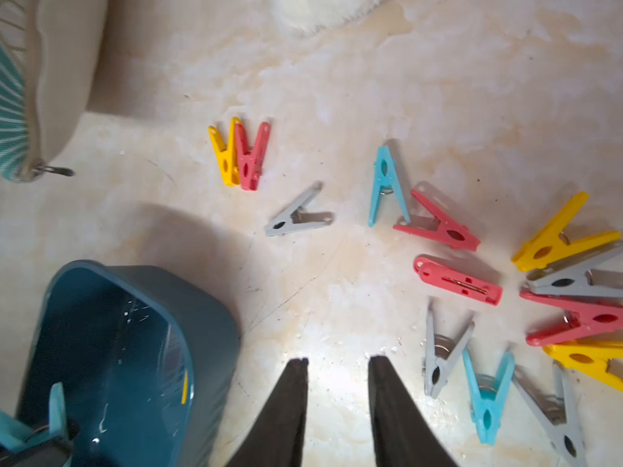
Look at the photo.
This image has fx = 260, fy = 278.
> Next, the distance between the box at pixel (120, 323) and the surface at (352, 76). Report lengths in cm. Answer in JSON.
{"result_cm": 31.8}
> What distance separates the box at pixel (120, 323) from the camera, in cm? Answer in JSON.
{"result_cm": 29.0}
> How much distance separates the camera from the surface at (287, 219), in cm? Answer in JSON.
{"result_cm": 21.5}
> Distance from camera: which is greater, the surface at (597, 200) or the surface at (115, 85)? Answer in JSON.
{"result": "surface at (115, 85)"}
> Compute the depth of the surface at (180, 82) in camera coordinates. Report lengths in cm. Answer in JSON.
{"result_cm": 27.3}
> the depth at the surface at (513, 186), in cm? Answer in JSON.
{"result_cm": 16.5}
> distance camera the surface at (352, 76)
Report lengths in cm. Answer in JSON.
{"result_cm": 20.7}
